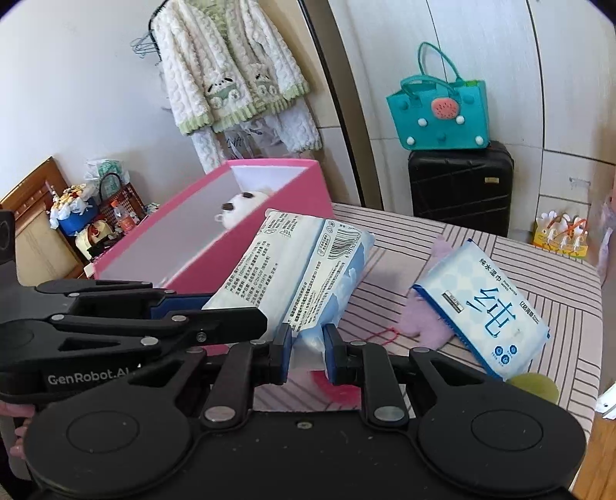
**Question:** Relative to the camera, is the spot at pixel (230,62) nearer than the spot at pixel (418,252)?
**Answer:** No.

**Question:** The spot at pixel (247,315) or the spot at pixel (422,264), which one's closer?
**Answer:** spot at pixel (247,315)

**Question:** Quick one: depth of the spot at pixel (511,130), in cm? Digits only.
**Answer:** 71.3

